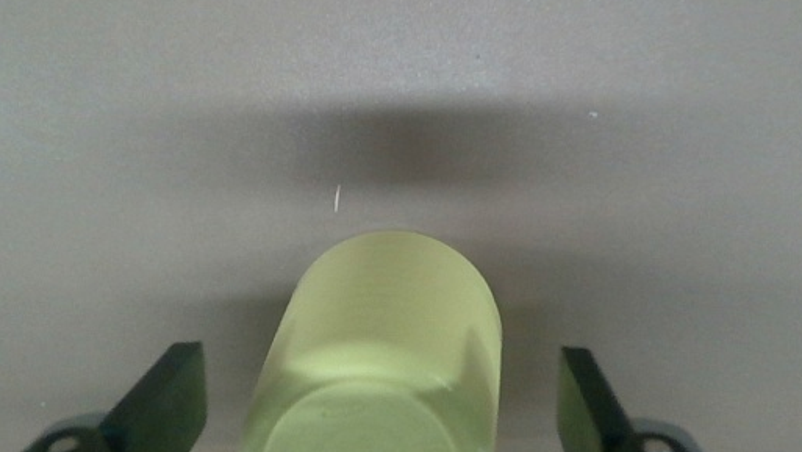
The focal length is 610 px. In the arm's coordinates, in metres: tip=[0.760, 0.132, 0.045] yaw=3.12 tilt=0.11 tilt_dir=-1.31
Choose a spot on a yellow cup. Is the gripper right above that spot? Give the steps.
Yellow cup: at (377, 383)
Going straight down, the gripper lands at: (387, 361)
Offset right in the picture ≈ 0.001 m
Offset up in the picture ≈ 0.009 m (measured in the arm's xy plane; from this camera angle, the point appears below the landing spot)
Picture right, in the arm's axes = (cos(yaw), sin(yaw)) = (cos(3.12), sin(3.12)) = (-1.000, 0.022)
Picture up, in the arm's axes = (-sin(yaw), cos(yaw)) = (-0.022, -1.000)
Move = offset right × picture right + offset up × picture up = 0.001 × (-1.000, 0.022) + 0.009 × (-0.022, -1.000) = (-0.001, -0.009) m
Goal = tip + move = (0.760, 0.132) + (-0.001, -0.009) = (0.759, 0.123) m
Distance to move = √((-0.001)² + (-0.009)²) = 0.009 m
Lined up (within 0.02 m)? 0.009 < 0.02, so yes
